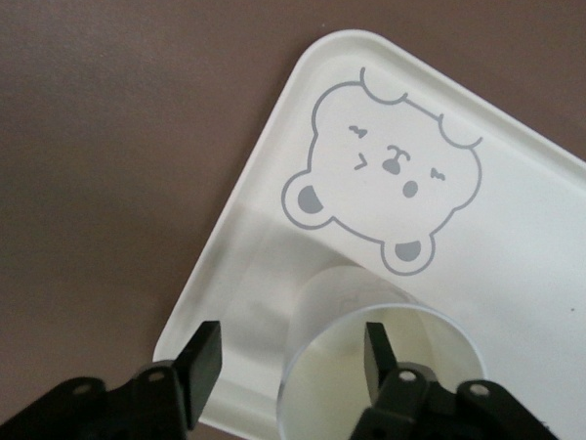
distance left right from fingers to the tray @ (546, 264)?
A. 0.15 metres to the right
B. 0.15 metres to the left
A. 0.15 metres to the right

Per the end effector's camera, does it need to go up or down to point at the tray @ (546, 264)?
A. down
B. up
B. up

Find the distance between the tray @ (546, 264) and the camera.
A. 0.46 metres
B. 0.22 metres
B. 0.22 metres

